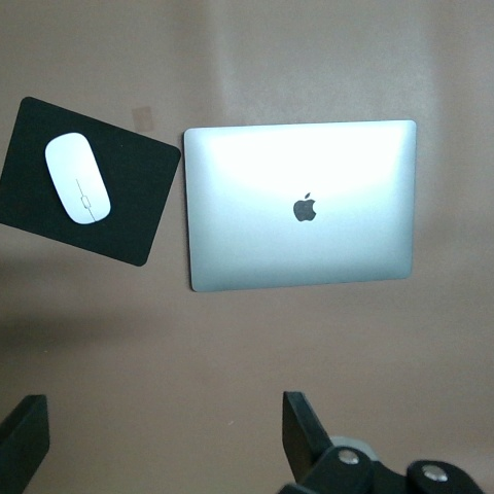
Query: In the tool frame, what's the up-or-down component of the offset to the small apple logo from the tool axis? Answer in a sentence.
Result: In the gripper frame, the vertical correction needed to align with the small apple logo is 3.2 inches up.
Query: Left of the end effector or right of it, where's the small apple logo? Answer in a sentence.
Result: The small apple logo is positioned to the gripper's right.
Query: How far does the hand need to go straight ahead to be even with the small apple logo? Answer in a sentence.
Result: The remaining forward travel before the fingers are even with the small apple logo is 14.4 inches.
